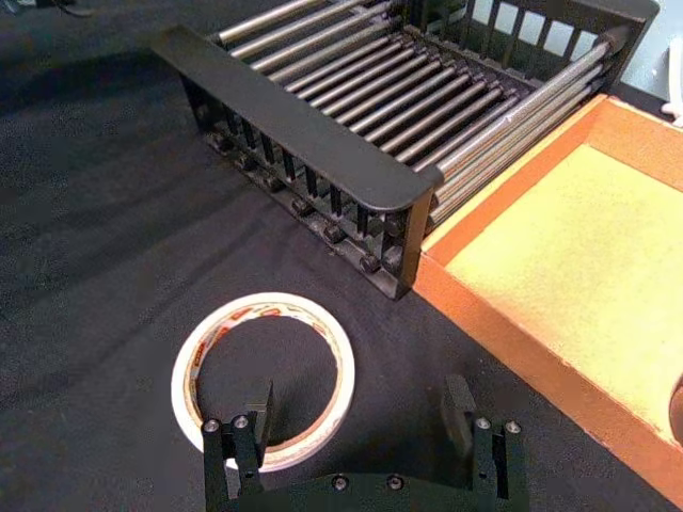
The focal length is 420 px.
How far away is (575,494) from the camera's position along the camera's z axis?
185 mm

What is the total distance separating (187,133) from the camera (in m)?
0.347

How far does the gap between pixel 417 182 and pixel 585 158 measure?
0.673ft

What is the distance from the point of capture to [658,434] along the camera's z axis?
0.543ft

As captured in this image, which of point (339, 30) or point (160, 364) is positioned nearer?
point (160, 364)

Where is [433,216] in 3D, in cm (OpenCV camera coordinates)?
(4.7, -2.4, 21.8)

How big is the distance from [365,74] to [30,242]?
291 millimetres

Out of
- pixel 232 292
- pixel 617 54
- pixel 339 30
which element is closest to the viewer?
pixel 232 292

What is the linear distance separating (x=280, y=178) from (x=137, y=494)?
196mm

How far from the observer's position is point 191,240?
0.279 meters

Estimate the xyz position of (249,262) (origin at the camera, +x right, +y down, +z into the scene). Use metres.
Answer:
(-0.060, 0.000, 0.267)

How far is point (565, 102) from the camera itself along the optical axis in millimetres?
272

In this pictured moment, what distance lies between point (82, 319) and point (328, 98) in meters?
0.246

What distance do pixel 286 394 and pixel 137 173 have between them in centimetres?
21.6

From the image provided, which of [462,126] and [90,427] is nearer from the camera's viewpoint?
[90,427]

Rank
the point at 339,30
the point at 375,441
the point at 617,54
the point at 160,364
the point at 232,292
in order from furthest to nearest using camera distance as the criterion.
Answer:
the point at 339,30
the point at 617,54
the point at 232,292
the point at 160,364
the point at 375,441

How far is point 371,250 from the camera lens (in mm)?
243

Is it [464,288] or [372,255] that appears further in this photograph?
[372,255]

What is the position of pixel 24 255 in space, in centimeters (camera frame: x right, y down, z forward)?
(-21.3, -0.5, 27.6)

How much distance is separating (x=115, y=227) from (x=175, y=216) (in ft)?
0.134

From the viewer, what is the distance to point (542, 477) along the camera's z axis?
0.190 m

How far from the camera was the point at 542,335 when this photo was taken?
229mm

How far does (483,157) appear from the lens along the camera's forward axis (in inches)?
8.85
